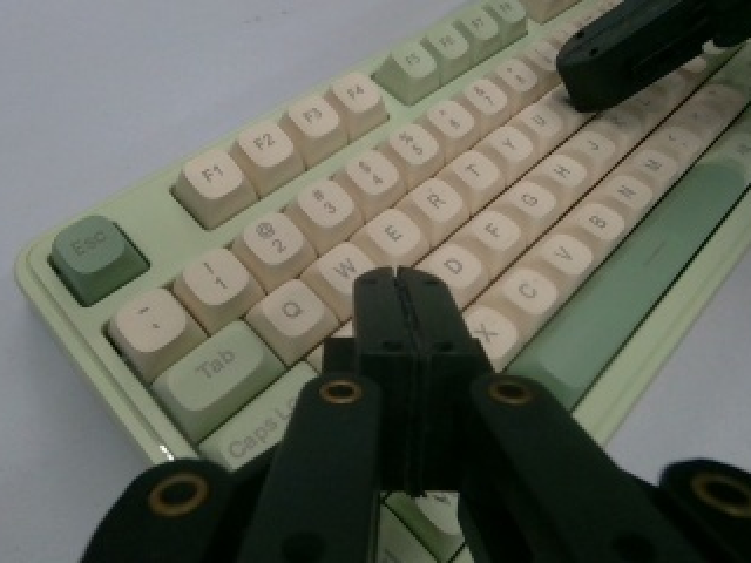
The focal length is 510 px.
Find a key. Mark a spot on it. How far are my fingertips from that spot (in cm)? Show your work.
Where the fingertips would meet: pixel (384, 315), depth: about 11.4 cm
Key: pixel (156, 334), depth: about 12.1 cm
Ahead = object depth - fingertip depth = 12.1 - 11.4 = 0.7 cm
Right of the fingertips: about -5.3 cm
Down from the fingertips: about 0.5 cm
Straight-line distance = sqrt(ahead^2 + right^2 + down^2) = sqrt(0.7^2 + (-5.3)^2 + 0.5^2) = 5.4 cm
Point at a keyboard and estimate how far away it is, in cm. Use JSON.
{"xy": [580, 216], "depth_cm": 15.7}
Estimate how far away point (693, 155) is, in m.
0.178
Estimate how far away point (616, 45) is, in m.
0.164
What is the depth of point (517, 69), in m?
0.187
